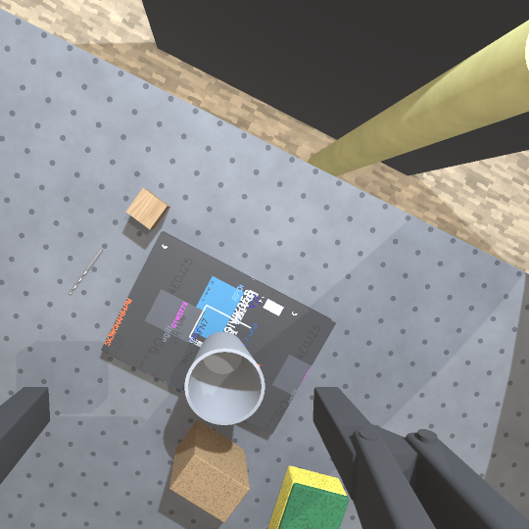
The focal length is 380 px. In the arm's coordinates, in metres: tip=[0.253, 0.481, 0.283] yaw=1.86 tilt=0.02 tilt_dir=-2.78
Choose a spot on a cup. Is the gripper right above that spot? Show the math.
Cup: pixel (224, 381)
Where the gripper would land: (202, 279)
Offset right in the image ~ 0.023 m
Offset up in the image ~ -0.102 m
Image right, in the arm's axes = (cos(yaw), sin(yaw)) = (cos(1.86), sin(1.86)) = (-0.285, 0.958)
Image up, in the arm's axes = (-sin(yaw), cos(yaw)) = (-0.958, -0.285)
Move = offset right * image right + offset up * image up = 0.023 * (-0.285, 0.958) + (-0.102) * (-0.958, -0.285) = (0.091, 0.051) m
New position = tip + move = (0.253, 0.481) + (0.091, 0.051) = (0.344, 0.532) m
Length of the move = sqrt(0.091**2 + 0.051**2) = 0.104 m
Lined up (within 0.02 m)? 0.104 >= 0.02, so no
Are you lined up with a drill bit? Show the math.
Drill bit: pixel (86, 269)
Where the gripper would land: (202, 279)
Offset right in the image ~ -0.124 m
Offset up in the image ~ 0.009 m
Image right, in the arm's axes = (cos(yaw), sin(yaw)) = (cos(1.86), sin(1.86)) = (-0.285, 0.958)
Image up, in the arm's axes = (-sin(yaw), cos(yaw)) = (-0.958, -0.285)
Move = offset right * image right + offset up * image up = -0.124 * (-0.285, 0.958) + 0.009 * (-0.958, -0.285) = (0.027, -0.121) m
New position = tip + move = (0.253, 0.481) + (0.027, -0.121) = (0.280, 0.360) m
Length of the move = sqrt(0.027**2 + (-0.121)**2) = 0.124 m
Lined up (within 0.02 m)? 0.124 >= 0.02, so no
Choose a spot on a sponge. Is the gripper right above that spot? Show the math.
Sponge: pixel (309, 502)
Where the gripper would land: (202, 279)
Offset right in the image ~ 0.114 m
Offset up in the image ~ -0.237 m
Image right, in the arm's axes = (cos(yaw), sin(yaw)) = (cos(1.86), sin(1.86)) = (-0.285, 0.958)
Image up, in the arm's axes = (-sin(yaw), cos(yaw)) = (-0.958, -0.285)
Move = offset right * image right + offset up * image up = 0.114 * (-0.285, 0.958) + (-0.237) * (-0.958, -0.285) = (0.195, 0.177) m
New position = tip + move = (0.253, 0.481) + (0.195, 0.177) = (0.448, 0.658) m
Length of the move = sqrt(0.195**2 + 0.177**2) = 0.263 m
Lined up (within 0.02 m)? 0.263 >= 0.02, so no
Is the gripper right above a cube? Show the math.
Cube: pixel (148, 209)
Where the gripper would land: (202, 279)
Offset right in the image ~ -0.053 m
Offset up in the image ~ 0.072 m
Image right, in the arm's axes = (cos(yaw), sin(yaw)) = (cos(1.86), sin(1.86)) = (-0.285, 0.958)
Image up, in the arm's axes = (-sin(yaw), cos(yaw)) = (-0.958, -0.285)
Move = offset right * image right + offset up * image up = -0.053 * (-0.285, 0.958) + 0.072 * (-0.958, -0.285) = (-0.054, -0.071) m
New position = tip + move = (0.253, 0.481) + (-0.054, -0.071) = (0.199, 0.410) m
Length of the move = sqrt((-0.054)**2 + (-0.071)**2) = 0.089 m
Lined up (within 0.02 m)? 0.089 >= 0.02, so no
